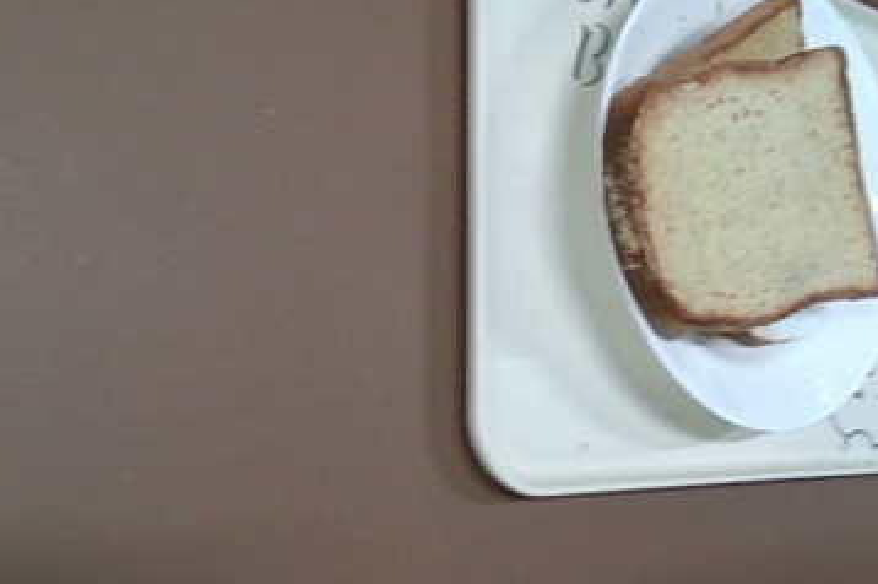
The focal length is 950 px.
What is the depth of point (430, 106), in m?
0.376
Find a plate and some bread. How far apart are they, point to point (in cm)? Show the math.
Plate: at (790, 381), depth ≈ 48.9 cm
Bread: at (736, 202), depth ≈ 39.1 cm
Difference in the image plane ≈ 9.3 cm
Depth difference = 48.9 - 39.1 = 9.8 cm
Straight-line distance = √(difference in the image plane² + depth difference²) = √(9.3² + 9.8²) = 13.5 cm
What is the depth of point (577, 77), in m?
0.420
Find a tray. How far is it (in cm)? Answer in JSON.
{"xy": [575, 406], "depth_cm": 41.2}
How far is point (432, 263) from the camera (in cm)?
37.4
